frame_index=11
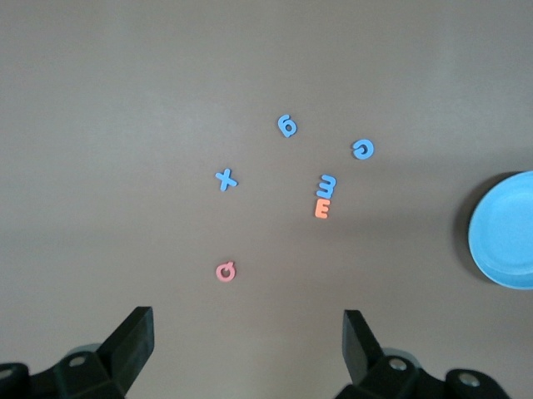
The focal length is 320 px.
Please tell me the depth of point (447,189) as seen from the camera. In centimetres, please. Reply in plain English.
The depth is 53 centimeters.
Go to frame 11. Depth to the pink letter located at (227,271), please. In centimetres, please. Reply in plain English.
57 centimeters from the camera.
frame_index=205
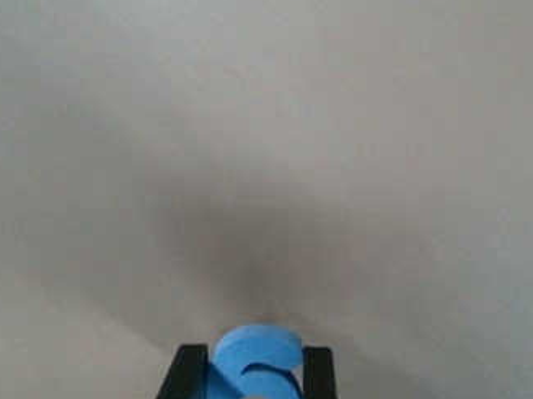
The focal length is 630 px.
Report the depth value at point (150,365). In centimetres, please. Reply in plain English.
Roughly 19 centimeters.
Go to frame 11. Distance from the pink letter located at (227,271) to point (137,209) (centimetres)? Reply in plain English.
About 19 centimeters, straight-line.
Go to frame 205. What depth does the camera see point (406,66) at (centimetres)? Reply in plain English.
Its depth is about 17 centimeters.
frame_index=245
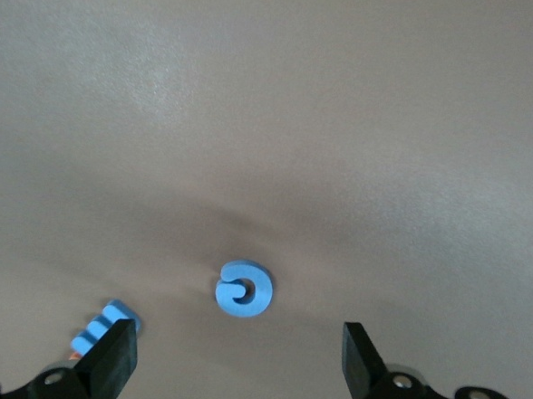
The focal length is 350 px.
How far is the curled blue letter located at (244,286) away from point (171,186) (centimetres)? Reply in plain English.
My estimate is 7 centimeters.
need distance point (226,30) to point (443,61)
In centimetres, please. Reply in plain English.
They're about 12 centimeters apart.
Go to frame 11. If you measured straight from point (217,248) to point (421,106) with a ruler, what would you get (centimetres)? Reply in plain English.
Estimated: 41 centimeters.
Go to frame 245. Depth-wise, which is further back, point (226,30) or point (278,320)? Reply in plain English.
That's point (278,320).
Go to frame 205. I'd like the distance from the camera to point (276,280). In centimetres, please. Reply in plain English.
It's roughly 18 centimeters from the lens.
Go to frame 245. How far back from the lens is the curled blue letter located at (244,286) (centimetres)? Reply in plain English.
That's 20 centimeters.
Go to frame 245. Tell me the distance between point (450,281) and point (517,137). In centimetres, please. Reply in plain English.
Somewhere around 9 centimeters.
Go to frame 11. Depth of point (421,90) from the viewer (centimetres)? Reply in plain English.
I'd say 51 centimeters.
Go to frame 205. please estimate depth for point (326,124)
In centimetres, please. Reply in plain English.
17 centimeters, roughly.
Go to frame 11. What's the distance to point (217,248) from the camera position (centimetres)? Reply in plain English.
Depth: 57 centimeters.
